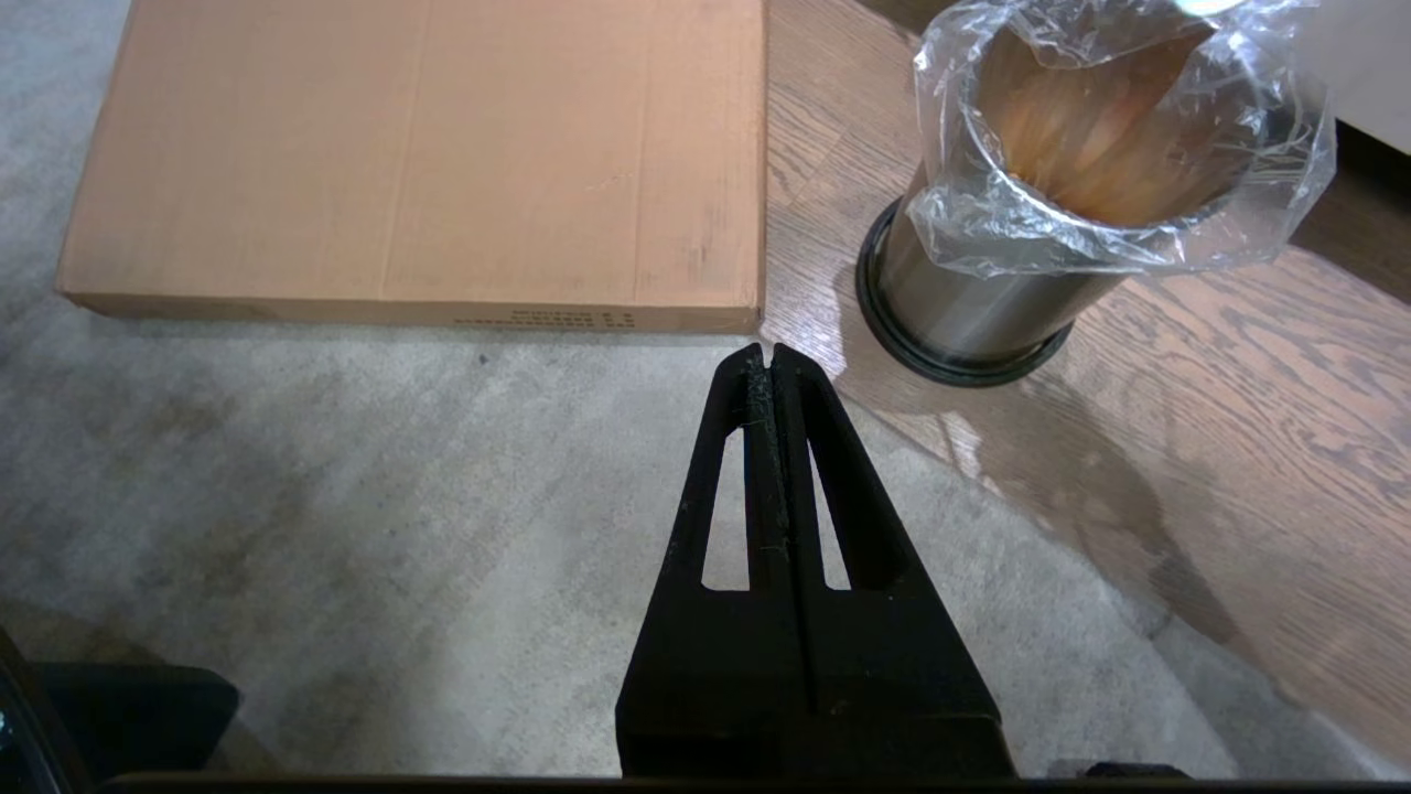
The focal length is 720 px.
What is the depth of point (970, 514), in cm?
71.8
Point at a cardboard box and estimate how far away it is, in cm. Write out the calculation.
Location: (418, 154)
Opposite edges: (85, 160), (765, 167)
Span in pixels = sqrt((765 - 85)^2 + (167 - 160)^2) = 680 px
Real span: about 70.1 cm
Depth = focal length * real span / span in pixels = 720 * 70.1 / 680 = 74.2 cm
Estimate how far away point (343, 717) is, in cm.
69.3
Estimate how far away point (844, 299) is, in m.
0.782
